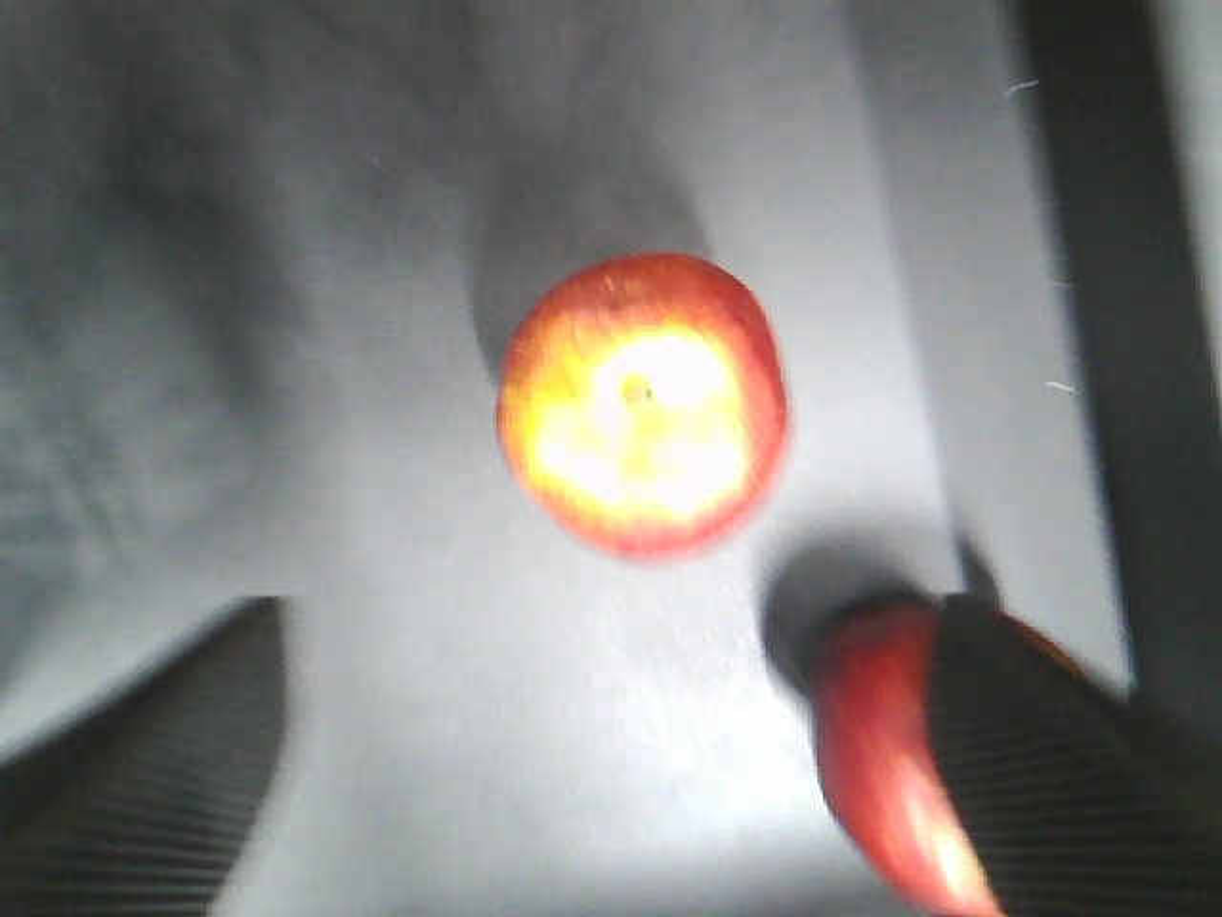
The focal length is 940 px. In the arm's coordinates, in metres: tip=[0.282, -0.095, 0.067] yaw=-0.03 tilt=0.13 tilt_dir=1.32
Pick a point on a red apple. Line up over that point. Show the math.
Red apple: pixel (642, 404)
Where the gripper would land: (609, 480)
Gap right in the image ~ 0.007 m
Gap up in the image ~ 0.016 m
Image right, in the arm's axes = (cos(yaw), sin(yaw)) = (cos(-0.03), sin(-0.03)) = (1.000, -0.030)
Image up, in the arm's axes = (-sin(yaw), cos(yaw)) = (0.030, 1.000)
Move = gap right * image right + gap up * image up = 0.007 * (1.000, -0.030) + 0.016 * (0.030, 1.000) = (0.007, 0.016) m
Goal = tip + move = (0.282, -0.095) + (0.007, 0.016) = (0.289, -0.079) m
Length of the move = sqrt(0.007**2 + 0.016**2) = 0.017 m
Lined up to begin with (within 0.02 m)? 0.017 < 0.02, so yes
